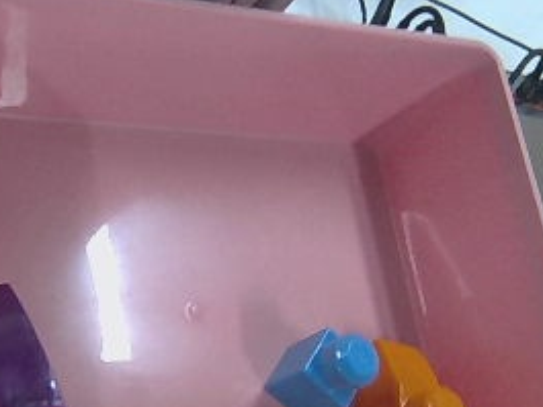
please estimate depth for point (107, 236)
0.461 m.
If I'm looking through this camera, how far away is point (54, 217)?
0.452 m.
Which is nearer to us in this shot, point (277, 113) or point (115, 326)?
Point (115, 326).
the depth at point (269, 148)?
0.532 m.
So how far away from us is point (189, 117) in this picture?
0.501 m.
What's the depth to point (95, 43)?
0.433 m.
How far is point (277, 113) to point (54, 217)?
0.136 m.
